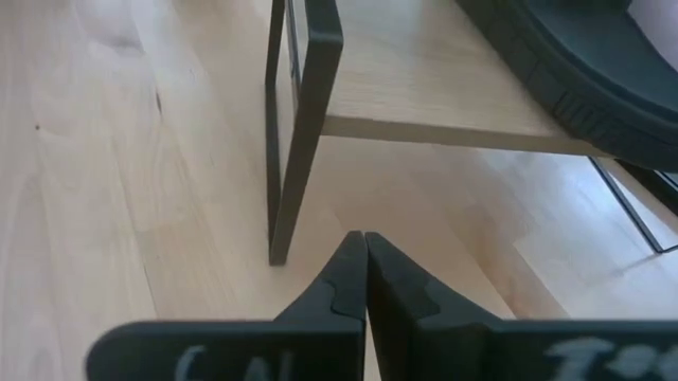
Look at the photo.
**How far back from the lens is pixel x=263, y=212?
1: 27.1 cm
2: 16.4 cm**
1

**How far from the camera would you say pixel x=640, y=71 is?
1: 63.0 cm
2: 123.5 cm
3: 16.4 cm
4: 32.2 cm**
3

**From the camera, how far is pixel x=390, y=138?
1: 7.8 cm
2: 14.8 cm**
2

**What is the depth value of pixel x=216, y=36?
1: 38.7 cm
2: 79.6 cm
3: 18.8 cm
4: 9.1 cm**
1

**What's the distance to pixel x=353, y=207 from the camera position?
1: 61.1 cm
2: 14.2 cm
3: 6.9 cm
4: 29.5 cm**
4

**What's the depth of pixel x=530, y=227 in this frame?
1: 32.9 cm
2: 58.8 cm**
1

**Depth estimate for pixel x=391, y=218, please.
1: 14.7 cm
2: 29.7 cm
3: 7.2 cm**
2

